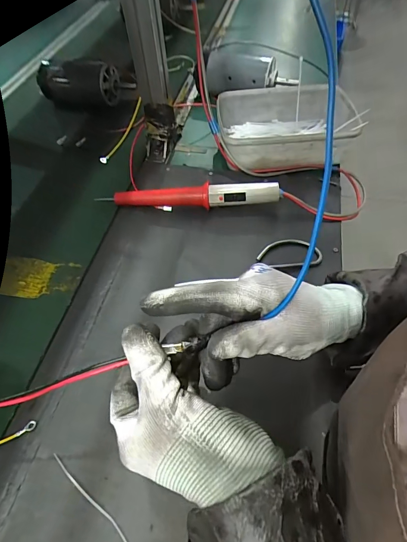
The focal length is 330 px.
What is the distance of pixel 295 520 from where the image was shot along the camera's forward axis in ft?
0.587

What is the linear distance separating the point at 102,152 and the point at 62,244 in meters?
0.234

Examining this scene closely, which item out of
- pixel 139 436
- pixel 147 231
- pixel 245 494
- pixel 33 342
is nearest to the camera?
pixel 245 494

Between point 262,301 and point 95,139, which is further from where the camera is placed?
point 95,139

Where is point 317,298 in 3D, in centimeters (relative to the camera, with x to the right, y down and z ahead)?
(8.6, 2.1, 24.9)

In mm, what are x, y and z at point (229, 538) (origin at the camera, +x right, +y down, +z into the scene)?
(14, 142, 174)

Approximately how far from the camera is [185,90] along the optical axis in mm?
734

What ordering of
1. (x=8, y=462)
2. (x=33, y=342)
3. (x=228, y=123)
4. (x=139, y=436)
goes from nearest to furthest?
(x=139, y=436)
(x=8, y=462)
(x=33, y=342)
(x=228, y=123)

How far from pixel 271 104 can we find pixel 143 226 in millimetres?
346

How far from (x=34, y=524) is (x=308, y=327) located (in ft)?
0.983

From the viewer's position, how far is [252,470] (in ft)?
0.611

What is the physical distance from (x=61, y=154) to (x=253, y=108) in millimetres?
384

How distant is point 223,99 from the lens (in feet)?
1.930

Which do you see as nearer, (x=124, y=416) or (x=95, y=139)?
(x=124, y=416)

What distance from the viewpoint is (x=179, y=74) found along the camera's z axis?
77.0 centimetres

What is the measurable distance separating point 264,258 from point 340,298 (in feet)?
0.614

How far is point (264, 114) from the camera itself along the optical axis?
0.623m

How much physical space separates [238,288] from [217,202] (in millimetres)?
287

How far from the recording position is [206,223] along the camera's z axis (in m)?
0.498

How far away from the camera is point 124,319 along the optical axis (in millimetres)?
414

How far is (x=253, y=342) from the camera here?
9.21 inches

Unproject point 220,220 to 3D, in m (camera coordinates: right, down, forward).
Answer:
(0.027, -0.077, 0.501)

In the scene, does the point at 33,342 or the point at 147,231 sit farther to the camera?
the point at 147,231
